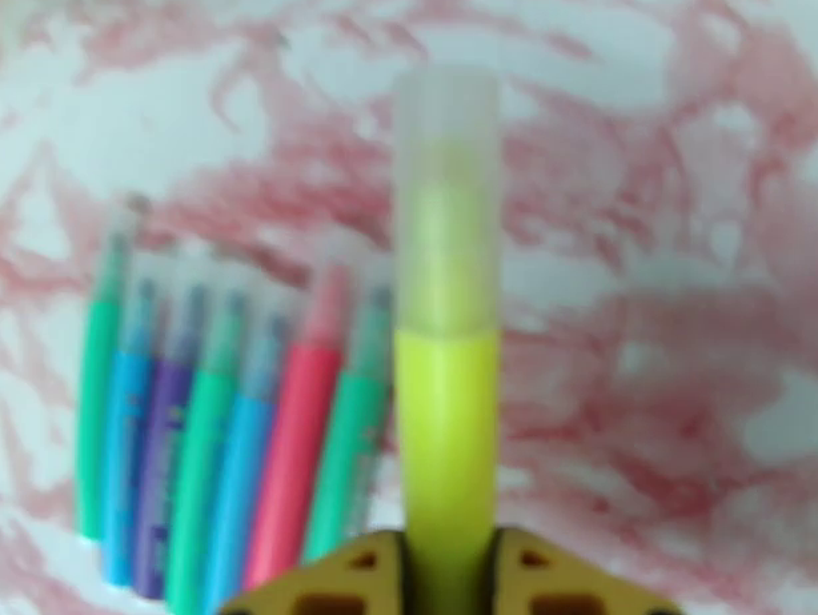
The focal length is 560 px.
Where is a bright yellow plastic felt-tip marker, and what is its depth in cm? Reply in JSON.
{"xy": [445, 174], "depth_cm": 7.0}
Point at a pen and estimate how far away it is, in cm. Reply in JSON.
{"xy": [109, 284], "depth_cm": 17.3}
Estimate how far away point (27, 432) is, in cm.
18.4
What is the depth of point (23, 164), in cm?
20.4
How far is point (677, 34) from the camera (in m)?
0.165
